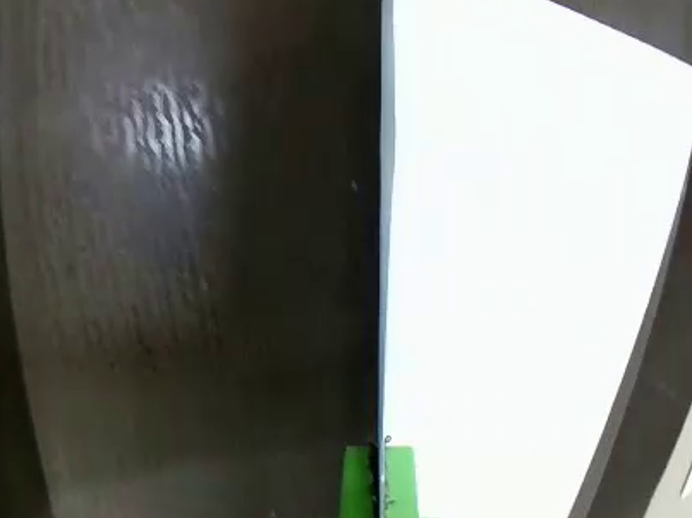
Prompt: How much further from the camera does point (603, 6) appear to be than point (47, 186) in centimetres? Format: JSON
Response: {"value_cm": 5.9}

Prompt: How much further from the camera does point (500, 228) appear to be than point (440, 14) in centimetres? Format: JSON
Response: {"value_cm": 3.5}

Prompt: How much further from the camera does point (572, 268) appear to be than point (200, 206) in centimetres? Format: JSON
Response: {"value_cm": 7.0}

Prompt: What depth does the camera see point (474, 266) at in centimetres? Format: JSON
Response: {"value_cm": 18.8}

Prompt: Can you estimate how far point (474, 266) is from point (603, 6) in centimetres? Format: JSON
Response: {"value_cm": 9.9}

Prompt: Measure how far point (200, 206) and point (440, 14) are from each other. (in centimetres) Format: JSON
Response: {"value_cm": 7.9}

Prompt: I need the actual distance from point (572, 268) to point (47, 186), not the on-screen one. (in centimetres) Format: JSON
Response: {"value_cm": 17.3}

